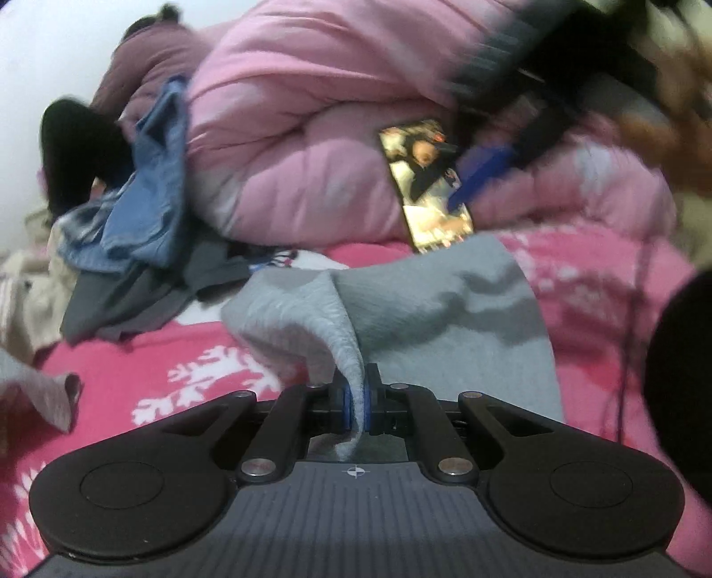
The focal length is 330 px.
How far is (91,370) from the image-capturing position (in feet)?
0.708

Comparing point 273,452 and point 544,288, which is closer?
point 273,452

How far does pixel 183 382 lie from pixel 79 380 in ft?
0.379

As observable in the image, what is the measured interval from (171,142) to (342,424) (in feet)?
1.116

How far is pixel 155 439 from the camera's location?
62 millimetres

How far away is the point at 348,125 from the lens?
32.6 centimetres

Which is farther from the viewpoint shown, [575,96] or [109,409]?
[109,409]

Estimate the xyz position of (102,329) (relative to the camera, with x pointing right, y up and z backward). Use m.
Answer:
(-0.256, -0.037, -0.257)

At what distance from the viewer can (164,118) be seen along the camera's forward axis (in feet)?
0.938

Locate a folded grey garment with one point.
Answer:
(445,307)

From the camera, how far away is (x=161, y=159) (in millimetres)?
307

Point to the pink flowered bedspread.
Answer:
(147,360)

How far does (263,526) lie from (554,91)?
21.1cm

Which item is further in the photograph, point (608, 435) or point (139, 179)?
point (139, 179)

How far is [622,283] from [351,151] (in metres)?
0.316

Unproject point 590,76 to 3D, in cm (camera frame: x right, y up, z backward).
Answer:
(11.8, 11.1, -11.2)

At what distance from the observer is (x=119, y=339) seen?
250mm

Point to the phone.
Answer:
[427, 182]

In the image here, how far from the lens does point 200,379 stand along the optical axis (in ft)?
0.686

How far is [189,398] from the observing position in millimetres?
193
